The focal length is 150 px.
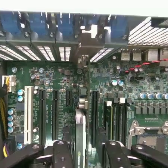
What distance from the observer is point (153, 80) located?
0.809ft

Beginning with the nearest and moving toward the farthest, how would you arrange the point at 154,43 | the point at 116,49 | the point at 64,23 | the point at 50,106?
1. the point at 64,23
2. the point at 116,49
3. the point at 154,43
4. the point at 50,106

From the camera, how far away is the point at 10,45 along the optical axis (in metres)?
0.128

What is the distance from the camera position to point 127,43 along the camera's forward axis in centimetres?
13.1

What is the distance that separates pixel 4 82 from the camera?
192mm

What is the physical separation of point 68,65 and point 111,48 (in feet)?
0.333

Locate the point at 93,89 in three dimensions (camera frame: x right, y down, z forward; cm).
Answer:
(1.5, 0.8, 23.5)

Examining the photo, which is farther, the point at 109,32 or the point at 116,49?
the point at 116,49

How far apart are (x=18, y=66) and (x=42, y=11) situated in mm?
162

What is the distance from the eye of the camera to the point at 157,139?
24.5 cm

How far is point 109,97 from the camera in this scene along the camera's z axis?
234mm

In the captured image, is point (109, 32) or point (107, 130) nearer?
point (109, 32)

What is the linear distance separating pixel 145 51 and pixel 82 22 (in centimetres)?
13.9

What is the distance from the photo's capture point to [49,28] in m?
0.118

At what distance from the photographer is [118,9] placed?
8.5cm

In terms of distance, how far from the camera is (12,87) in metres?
0.205

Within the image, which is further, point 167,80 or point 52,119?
point 167,80

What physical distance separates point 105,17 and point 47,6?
0.053 meters

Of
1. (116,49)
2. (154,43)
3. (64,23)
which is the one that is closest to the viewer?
(64,23)

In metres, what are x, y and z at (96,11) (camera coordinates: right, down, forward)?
(0.007, -0.040, 0.083)

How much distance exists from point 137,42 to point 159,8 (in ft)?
0.357

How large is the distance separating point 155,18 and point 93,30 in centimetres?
4.6

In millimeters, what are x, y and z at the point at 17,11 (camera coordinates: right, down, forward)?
(-36, -40, 79)
